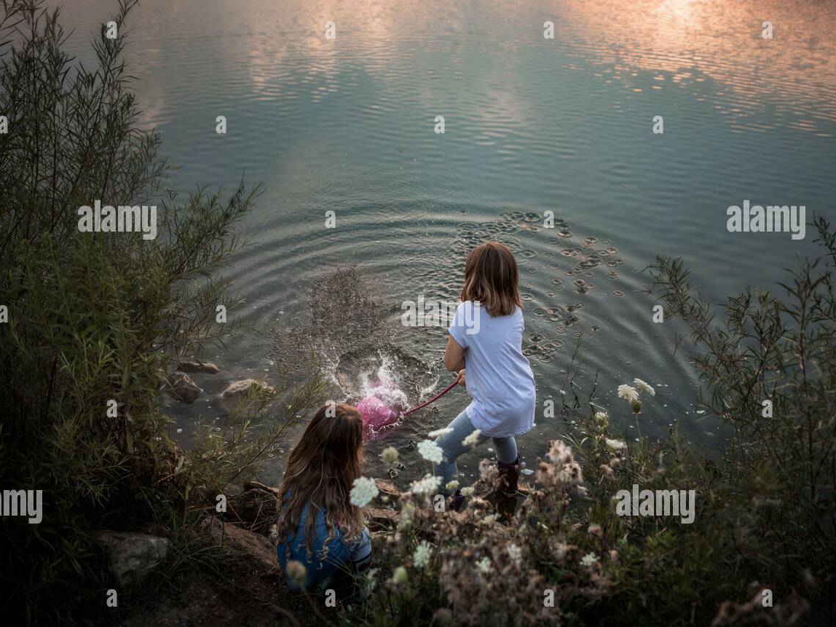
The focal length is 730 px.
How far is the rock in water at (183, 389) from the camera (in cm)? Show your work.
Edge pixels: (170, 375), (195, 401)
Actual span ≈ 33.6 cm
Span in the image = √((195 − 170)² + (401 − 375)²) = 36 px
Distance = focal length × actual span / span in the image = 730 × 33.6 / 36 = 681.3 cm
